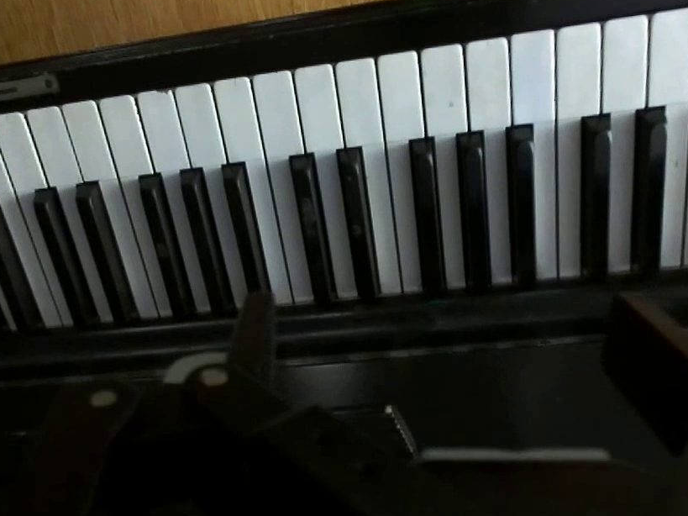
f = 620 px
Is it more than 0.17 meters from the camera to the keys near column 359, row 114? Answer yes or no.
Yes.
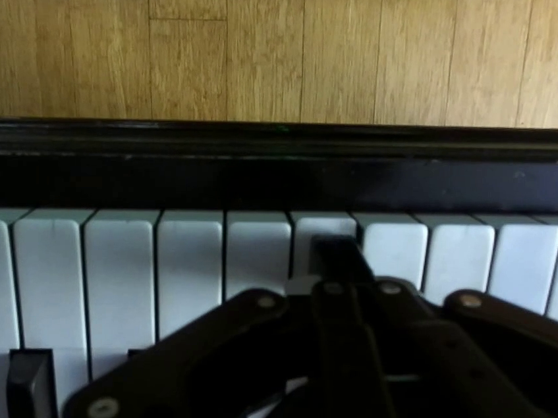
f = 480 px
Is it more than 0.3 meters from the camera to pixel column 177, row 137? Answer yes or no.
No.
